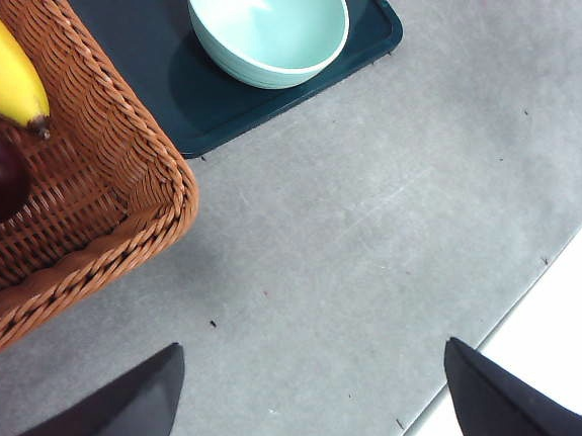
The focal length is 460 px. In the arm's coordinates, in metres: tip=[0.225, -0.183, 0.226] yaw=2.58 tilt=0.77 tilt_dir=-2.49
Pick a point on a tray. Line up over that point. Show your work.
Tray: at (199, 105)
Spot straight below the gripper: (220, 389)
Gap right in the picture ≈ -0.031 m
Gap up in the picture ≈ 0.203 m
Picture right, in the arm's axes = (cos(yaw), sin(yaw)) = (cos(2.58), sin(2.58)) = (-0.846, 0.533)
Picture up, in the arm's axes = (-sin(yaw), cos(yaw)) = (-0.533, -0.846)
Move = gap right × picture right + gap up × picture up = -0.031 × (-0.846, 0.533) + 0.203 × (-0.533, -0.846) = (-0.082, -0.188) m
New position = tip + move = (0.225, -0.183) + (-0.082, -0.188) = (0.143, -0.371) m
Length of the move = √((-0.082)² + (-0.188)²) = 0.205 m
Lined up to begin with (within 0.02 m)? 0.205 ≥ 0.02, so no
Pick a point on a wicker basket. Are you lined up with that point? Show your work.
Wicker basket: at (113, 197)
Spot straight below the gripper: (220, 389)
Gap right in the picture ≈ -0.080 m
Gap up in the picture ≈ 0.118 m
Picture right, in the arm's axes = (cos(yaw), sin(yaw)) = (cos(2.58), sin(2.58)) = (-0.846, 0.533)
Picture up, in the arm's axes = (-sin(yaw), cos(yaw)) = (-0.533, -0.846)
Move = gap right × picture right + gap up × picture up = -0.080 × (-0.846, 0.533) + 0.118 × (-0.533, -0.846) = (0.005, -0.142) m
New position = tip + move = (0.225, -0.183) + (0.005, -0.142) = (0.230, -0.325) m
Length of the move = √(0.005² + (-0.142)²) = 0.142 m
Lined up (within 0.02 m)? 0.142 ≥ 0.02, so no
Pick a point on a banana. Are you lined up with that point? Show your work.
Banana: at (15, 91)
Spot straight below the gripper: (220, 389)
Gap right in the picture ≈ -0.132 m
Gap up in the picture ≈ 0.154 m
Picture right, in the arm's axes = (cos(yaw), sin(yaw)) = (cos(2.58), sin(2.58)) = (-0.846, 0.533)
Picture up, in the arm's axes = (-sin(yaw), cos(yaw)) = (-0.533, -0.846)
Move = gap right × picture right + gap up × picture up = -0.132 × (-0.846, 0.533) + 0.154 × (-0.533, -0.846) = (0.030, -0.201) m
New position = tip + move = (0.225, -0.183) + (0.030, -0.201) = (0.255, -0.384) m
Length of the move = √(0.030² + (-0.201)²) = 0.203 m
Lined up (within 0.02 m)? 0.203 ≥ 0.02, so no
